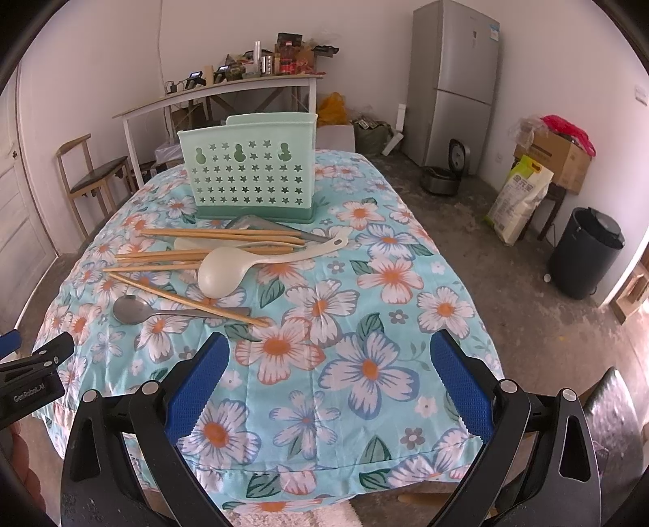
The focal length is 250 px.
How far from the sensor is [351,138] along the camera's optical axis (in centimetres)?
183.0

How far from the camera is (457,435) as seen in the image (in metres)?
0.14

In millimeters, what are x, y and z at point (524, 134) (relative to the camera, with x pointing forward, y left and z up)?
(1019, -1188, 824)

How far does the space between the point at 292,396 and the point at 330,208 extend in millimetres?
267

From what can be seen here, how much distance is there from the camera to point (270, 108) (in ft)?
5.96

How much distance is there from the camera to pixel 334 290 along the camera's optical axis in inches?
9.77

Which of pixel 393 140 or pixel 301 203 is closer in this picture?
pixel 301 203

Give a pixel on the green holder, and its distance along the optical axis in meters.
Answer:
(252, 178), 0.304 meters

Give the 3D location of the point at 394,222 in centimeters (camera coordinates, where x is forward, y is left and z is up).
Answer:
(33.7, -8.8, 6.4)

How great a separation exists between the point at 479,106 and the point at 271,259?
225.3 cm

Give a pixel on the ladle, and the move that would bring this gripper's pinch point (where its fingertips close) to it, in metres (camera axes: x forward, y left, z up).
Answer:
(221, 273), offset (0.106, 0.113, 0.032)

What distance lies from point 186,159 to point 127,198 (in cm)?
204.2

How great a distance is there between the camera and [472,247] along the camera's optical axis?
3.889 feet

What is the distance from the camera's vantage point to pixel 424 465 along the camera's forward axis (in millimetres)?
126

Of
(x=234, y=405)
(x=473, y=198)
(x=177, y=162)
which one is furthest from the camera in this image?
(x=473, y=198)

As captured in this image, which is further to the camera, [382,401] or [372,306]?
[372,306]

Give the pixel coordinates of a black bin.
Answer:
[584,251]

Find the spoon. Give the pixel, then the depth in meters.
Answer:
(132,309), 0.206 meters

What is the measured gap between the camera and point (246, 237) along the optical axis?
0.29 m

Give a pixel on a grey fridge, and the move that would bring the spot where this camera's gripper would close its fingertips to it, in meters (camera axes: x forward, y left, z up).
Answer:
[456,81], offset (1.243, -0.990, 1.514)

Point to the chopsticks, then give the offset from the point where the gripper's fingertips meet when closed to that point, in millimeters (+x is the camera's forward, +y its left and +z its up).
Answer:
[211,235], offset (160, 154, 78)

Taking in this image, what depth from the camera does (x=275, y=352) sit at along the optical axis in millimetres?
195

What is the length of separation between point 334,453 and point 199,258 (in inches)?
9.61
